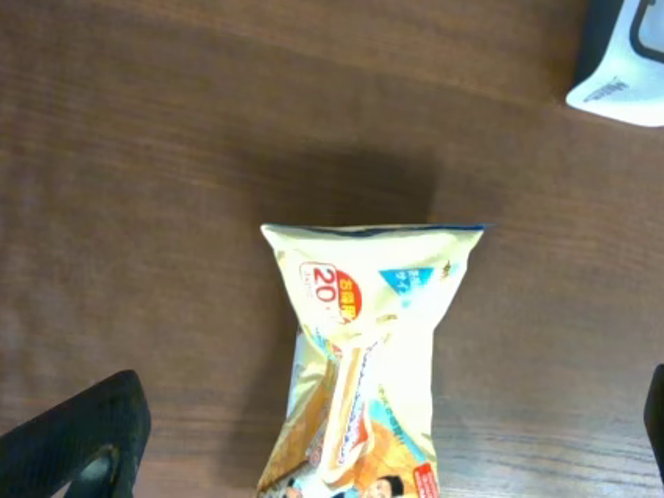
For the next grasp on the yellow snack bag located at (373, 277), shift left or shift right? Confirmed: left.
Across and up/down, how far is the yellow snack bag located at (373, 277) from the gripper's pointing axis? You'd move 1.5 cm to the left and 8.4 cm down.
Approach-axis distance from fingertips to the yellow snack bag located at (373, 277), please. About 17.0 cm along the axis.
